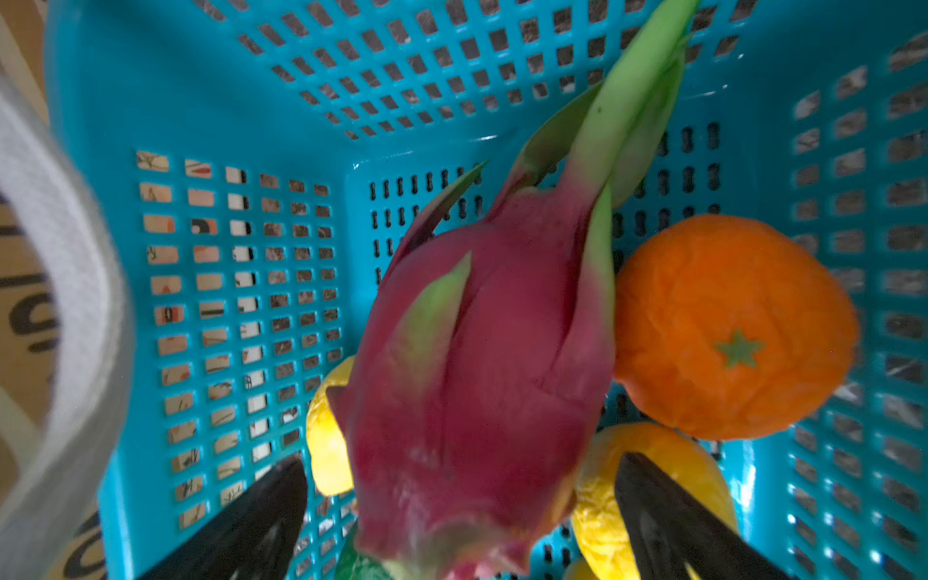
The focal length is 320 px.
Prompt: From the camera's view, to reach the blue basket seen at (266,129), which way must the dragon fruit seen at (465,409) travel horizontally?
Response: left

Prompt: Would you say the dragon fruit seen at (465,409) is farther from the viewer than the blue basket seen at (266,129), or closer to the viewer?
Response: closer

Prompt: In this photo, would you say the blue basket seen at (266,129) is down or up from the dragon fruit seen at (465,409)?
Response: up

